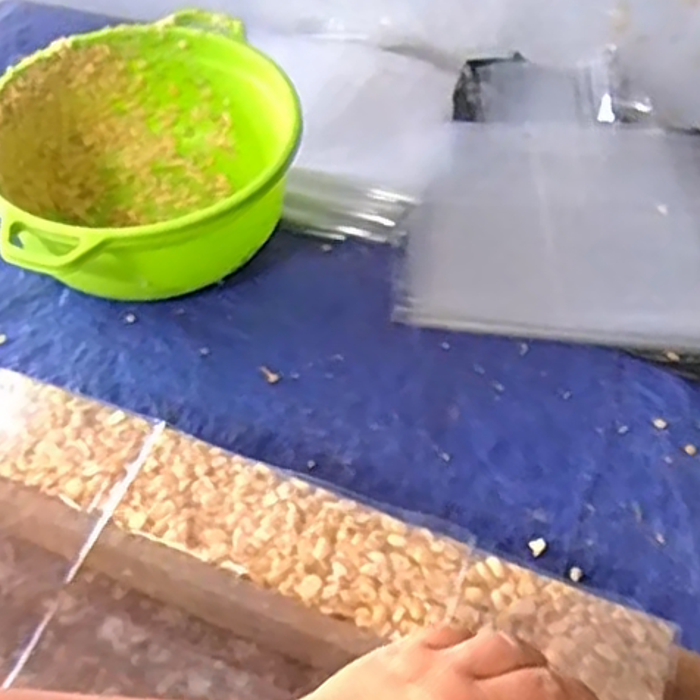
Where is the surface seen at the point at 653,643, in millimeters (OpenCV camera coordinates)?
(139, 134, 426)

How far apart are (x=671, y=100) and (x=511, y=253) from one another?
24.1 centimetres

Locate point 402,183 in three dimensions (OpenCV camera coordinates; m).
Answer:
(0.039, -0.125, 0.683)

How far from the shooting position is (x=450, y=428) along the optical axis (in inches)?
21.77

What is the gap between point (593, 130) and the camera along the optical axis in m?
0.72

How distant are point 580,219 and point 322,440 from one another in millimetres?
258

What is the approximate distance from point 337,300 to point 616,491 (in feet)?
0.71

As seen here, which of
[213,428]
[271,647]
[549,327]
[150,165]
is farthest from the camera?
[150,165]

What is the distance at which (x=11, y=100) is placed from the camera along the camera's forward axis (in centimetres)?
61.0

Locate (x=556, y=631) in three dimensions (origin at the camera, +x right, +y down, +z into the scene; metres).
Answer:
(0.095, 0.129, 0.425)

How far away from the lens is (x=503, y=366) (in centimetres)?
58.6

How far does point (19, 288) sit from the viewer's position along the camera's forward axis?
0.61 m

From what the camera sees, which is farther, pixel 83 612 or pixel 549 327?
pixel 549 327

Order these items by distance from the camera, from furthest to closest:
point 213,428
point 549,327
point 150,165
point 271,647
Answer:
point 150,165, point 549,327, point 213,428, point 271,647

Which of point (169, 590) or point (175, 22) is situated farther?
point (175, 22)

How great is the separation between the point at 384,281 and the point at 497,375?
4.04 inches

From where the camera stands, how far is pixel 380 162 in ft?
2.30

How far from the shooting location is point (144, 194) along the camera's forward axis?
0.68 m

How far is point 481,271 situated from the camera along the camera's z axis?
625 millimetres

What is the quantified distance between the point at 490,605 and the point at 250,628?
0.369 feet

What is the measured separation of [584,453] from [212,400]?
8.85 inches

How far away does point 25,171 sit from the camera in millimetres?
634

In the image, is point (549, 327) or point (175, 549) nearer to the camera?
point (175, 549)
